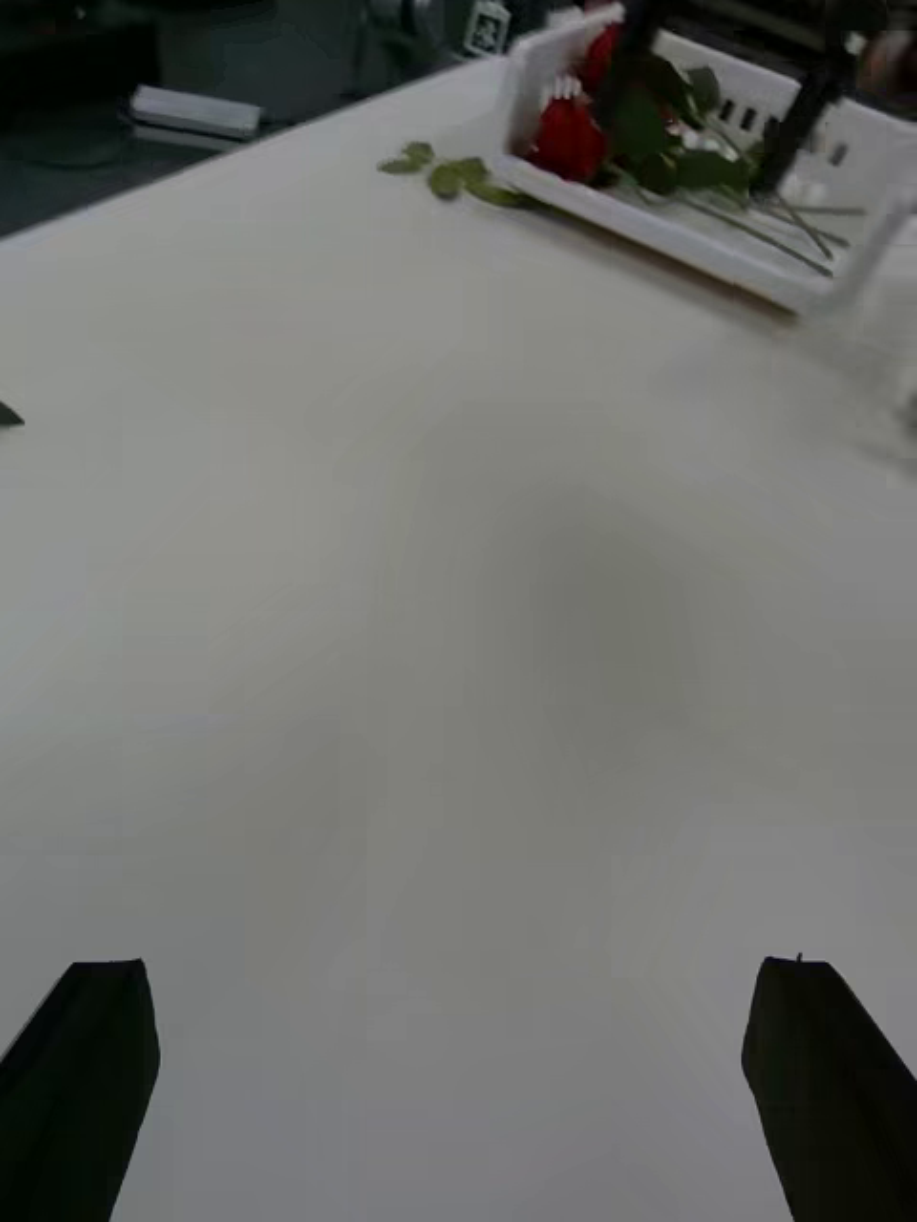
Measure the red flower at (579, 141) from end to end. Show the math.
True size ≈ 6.4 cm
Opposite edges: (539, 128), (606, 151)
Apparent size = sqrt((606 - 539)^2 + (151 - 128)^2) = 71 px
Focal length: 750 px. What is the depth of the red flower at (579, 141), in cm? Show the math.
Distance = focal length * true size / apparent size = 750 * 6.4 / 71 = 67.6 cm
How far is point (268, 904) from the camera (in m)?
0.290
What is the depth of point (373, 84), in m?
2.851
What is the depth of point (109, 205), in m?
0.590
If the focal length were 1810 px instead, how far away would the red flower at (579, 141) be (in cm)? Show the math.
Distance = focal length * true size / apparent size = 1810 * 6.4 / 71 = 163.2 cm
